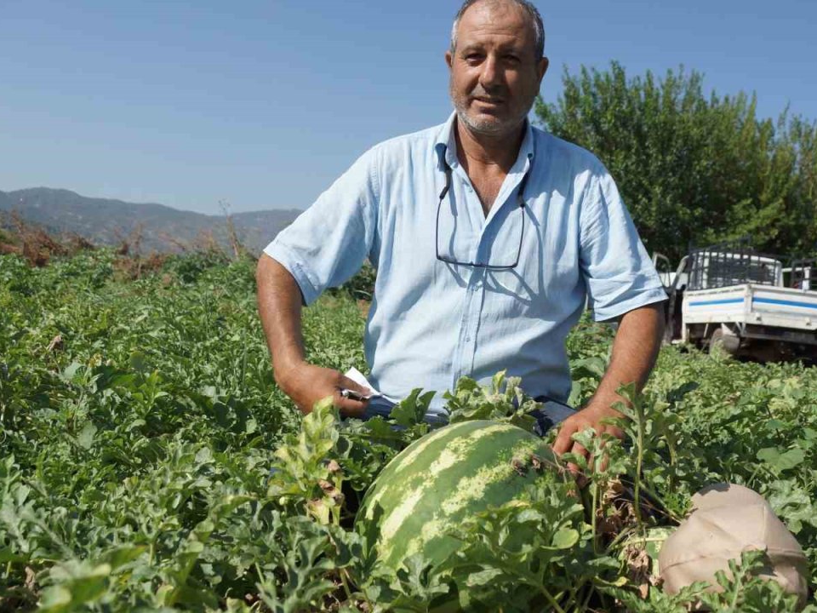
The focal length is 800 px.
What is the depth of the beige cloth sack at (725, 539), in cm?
163.3
